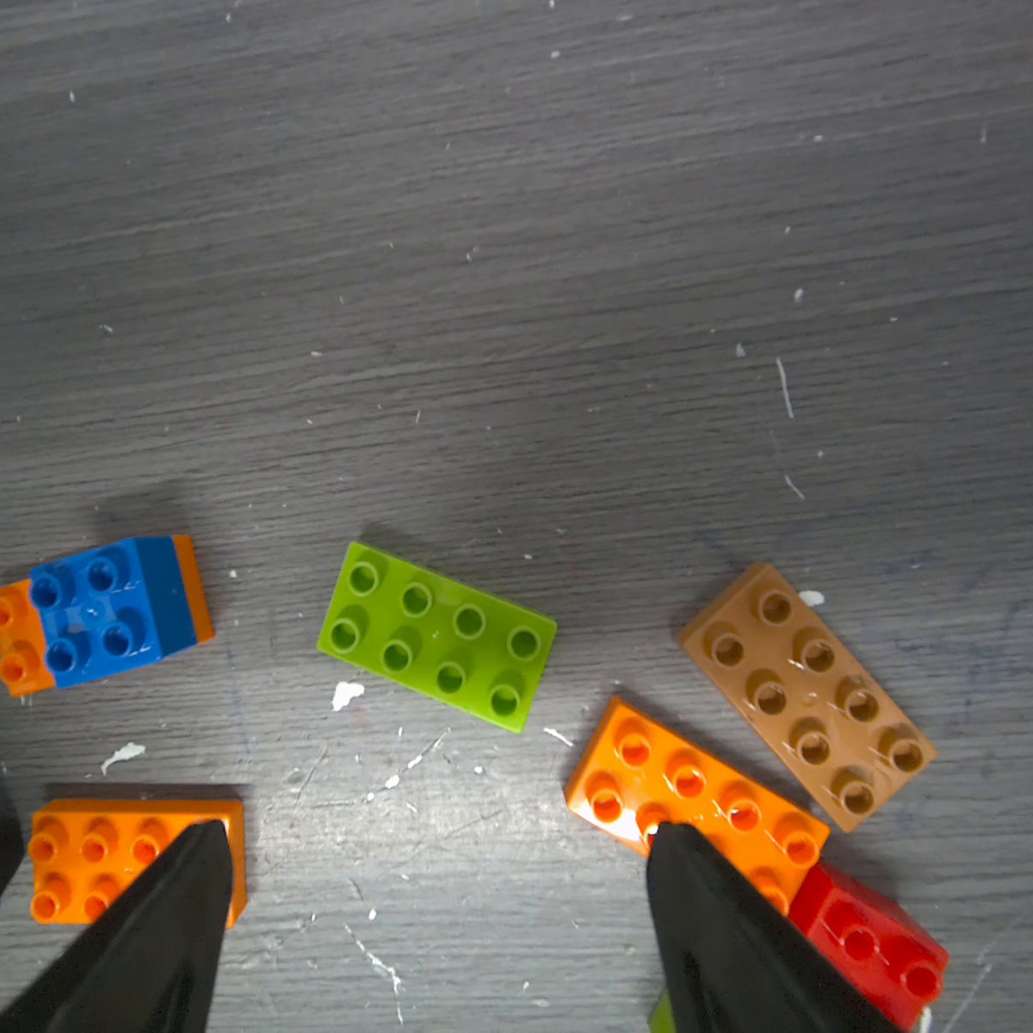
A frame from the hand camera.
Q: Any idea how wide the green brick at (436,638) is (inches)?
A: approx. 1.2 in
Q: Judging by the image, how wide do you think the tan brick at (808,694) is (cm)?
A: approx. 3.2 cm
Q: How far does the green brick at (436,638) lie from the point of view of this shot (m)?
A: approx. 0.163 m
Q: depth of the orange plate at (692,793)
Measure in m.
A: approx. 0.155 m
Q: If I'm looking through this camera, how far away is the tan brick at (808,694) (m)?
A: approx. 0.154 m
